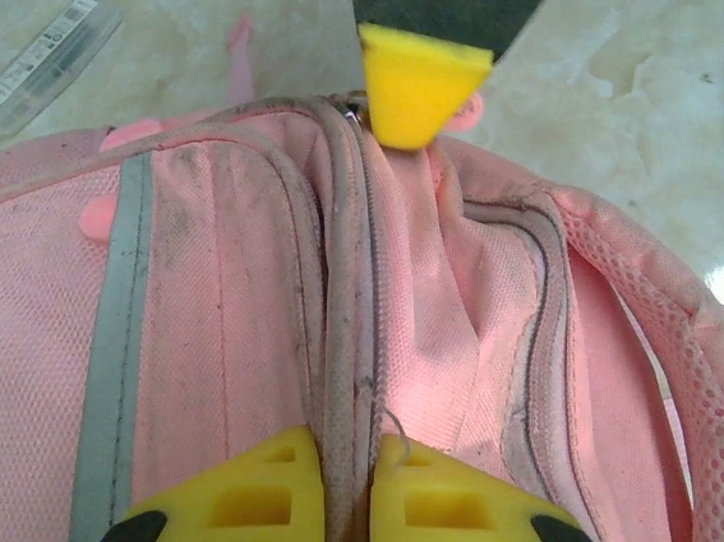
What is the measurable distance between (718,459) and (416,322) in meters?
0.077

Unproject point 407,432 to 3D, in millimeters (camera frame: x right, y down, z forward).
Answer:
(8, 30, 92)

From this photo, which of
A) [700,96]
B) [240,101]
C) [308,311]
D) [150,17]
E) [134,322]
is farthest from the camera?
[150,17]

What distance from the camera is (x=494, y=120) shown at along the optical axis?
277mm

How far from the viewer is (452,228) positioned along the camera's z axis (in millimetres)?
131

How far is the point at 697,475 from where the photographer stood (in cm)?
11.9

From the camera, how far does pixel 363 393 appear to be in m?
0.083

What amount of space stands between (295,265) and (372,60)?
5.4cm

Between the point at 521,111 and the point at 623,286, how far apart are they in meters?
0.170

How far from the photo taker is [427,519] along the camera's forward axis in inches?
2.78

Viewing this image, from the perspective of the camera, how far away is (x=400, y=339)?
95 mm

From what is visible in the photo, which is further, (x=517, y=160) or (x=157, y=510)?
(x=517, y=160)

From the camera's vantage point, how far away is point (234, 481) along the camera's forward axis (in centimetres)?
7.2

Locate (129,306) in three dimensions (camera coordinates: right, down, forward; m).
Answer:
(-0.061, 0.009, 0.130)

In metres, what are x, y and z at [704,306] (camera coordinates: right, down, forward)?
(0.082, 0.009, 0.122)

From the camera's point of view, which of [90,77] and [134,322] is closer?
[134,322]

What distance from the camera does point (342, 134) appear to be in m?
0.122

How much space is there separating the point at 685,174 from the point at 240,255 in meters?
0.223

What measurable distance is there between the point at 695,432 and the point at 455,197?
0.082 m

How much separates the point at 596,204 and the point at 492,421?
0.215 ft

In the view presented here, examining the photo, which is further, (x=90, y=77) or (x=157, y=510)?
(x=90, y=77)

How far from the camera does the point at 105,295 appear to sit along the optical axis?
0.434ft

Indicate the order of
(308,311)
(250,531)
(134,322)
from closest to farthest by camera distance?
(250,531) → (308,311) → (134,322)
